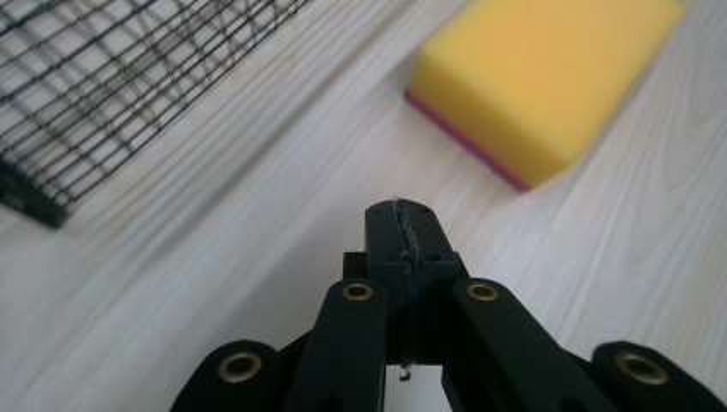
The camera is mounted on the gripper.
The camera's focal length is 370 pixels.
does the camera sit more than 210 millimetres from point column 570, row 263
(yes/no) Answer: no
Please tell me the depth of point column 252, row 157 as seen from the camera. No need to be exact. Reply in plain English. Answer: The depth at point column 252, row 157 is 149 millimetres.
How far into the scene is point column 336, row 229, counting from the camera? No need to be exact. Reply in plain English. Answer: The depth of point column 336, row 229 is 143 millimetres.
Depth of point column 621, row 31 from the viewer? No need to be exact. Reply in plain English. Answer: Along the camera's viewing axis, point column 621, row 31 is 151 millimetres out.
